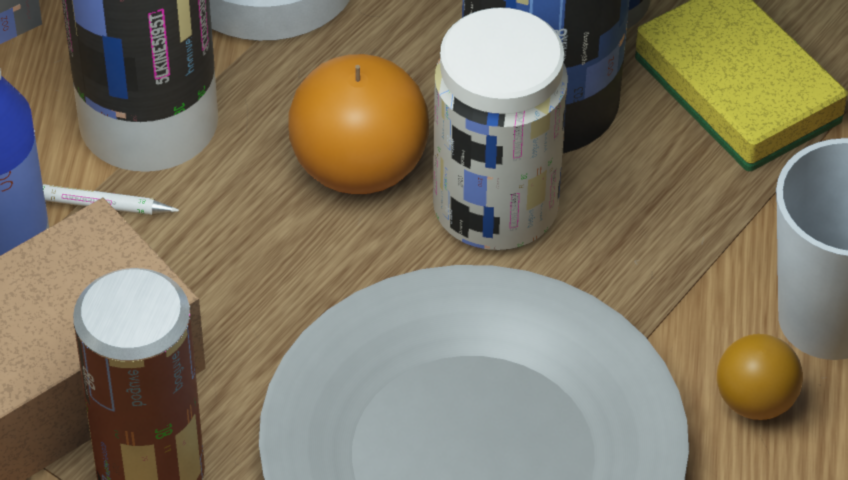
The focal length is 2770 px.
How far from the camera would you say the sponge seen at x=741, y=78 is? A rough figure will do. -> 150 centimetres.
How far from the camera would you say point x=189, y=477 is? A rough figure will do. -> 134 centimetres.
How far from the camera would you say point x=785, y=17 is? A rough figure will do. -> 156 centimetres.
